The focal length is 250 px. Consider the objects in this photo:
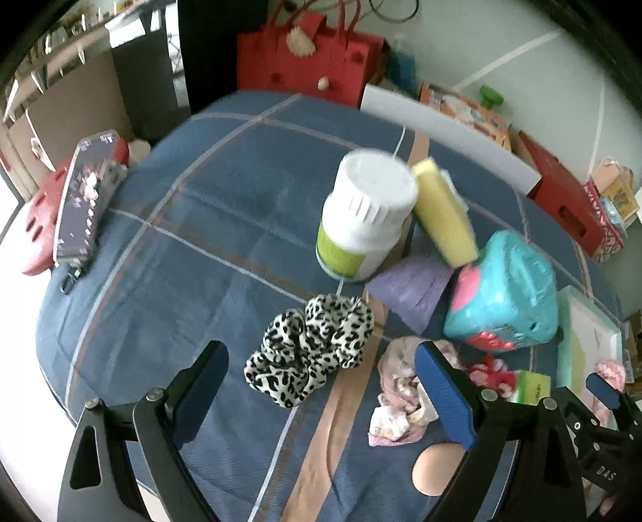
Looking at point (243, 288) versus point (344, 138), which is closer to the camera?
point (243, 288)

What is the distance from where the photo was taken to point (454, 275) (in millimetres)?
217

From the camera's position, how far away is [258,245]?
0.701 ft

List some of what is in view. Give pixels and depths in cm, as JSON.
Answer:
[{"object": "leopard scrunchie", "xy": [309, 349], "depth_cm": 15.5}, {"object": "white bottle", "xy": [365, 217], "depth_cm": 13.6}, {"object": "blue plaid cloth", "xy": [209, 249], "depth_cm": 20.4}]

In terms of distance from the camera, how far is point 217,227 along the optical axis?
0.214 m

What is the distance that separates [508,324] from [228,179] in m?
0.287

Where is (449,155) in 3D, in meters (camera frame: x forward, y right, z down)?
(0.331, 0.214, -0.199)

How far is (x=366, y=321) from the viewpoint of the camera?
0.507 feet

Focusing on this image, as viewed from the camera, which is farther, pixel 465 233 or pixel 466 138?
pixel 466 138

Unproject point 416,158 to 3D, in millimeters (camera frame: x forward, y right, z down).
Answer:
(304, 138, -167)

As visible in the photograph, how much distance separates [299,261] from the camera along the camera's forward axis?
21.2 centimetres

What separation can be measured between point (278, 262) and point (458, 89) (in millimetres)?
734

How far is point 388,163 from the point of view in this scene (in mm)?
139

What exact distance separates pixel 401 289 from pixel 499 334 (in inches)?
3.54

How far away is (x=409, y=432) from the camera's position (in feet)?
0.465

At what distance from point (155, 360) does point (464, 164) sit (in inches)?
18.93

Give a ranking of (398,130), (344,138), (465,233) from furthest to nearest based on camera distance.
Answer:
(398,130), (344,138), (465,233)

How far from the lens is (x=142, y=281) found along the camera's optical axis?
0.181 m
